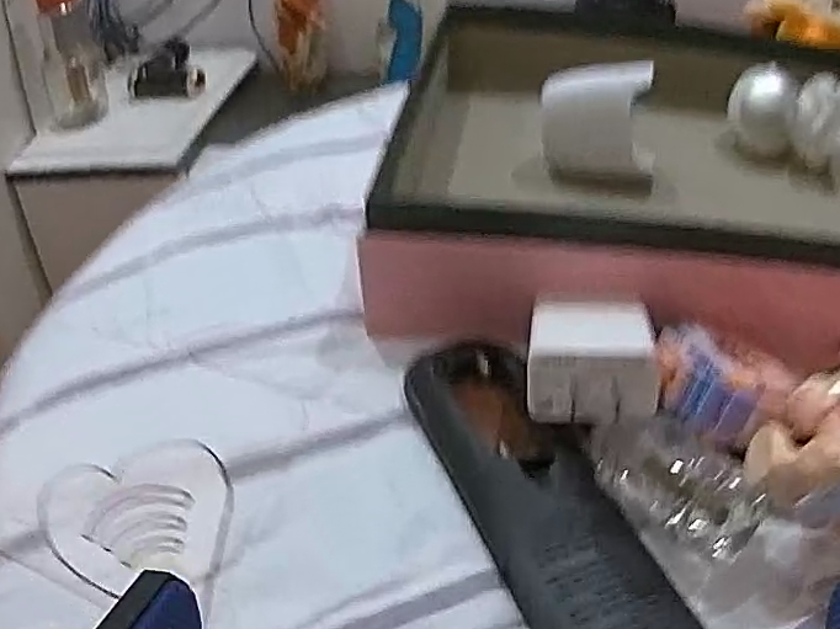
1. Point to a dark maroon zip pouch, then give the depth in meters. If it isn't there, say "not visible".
not visible
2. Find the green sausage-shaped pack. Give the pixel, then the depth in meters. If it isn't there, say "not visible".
not visible
3. Find a white plug. Give the pixel, then the depth in meters. If it isn't there, say "not visible".
[585, 362], 0.222 m
4. Find the long black case and give the pixel. If it isn't there, say "not visible".
[567, 547]
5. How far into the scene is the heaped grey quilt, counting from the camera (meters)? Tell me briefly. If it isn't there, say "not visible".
not visible
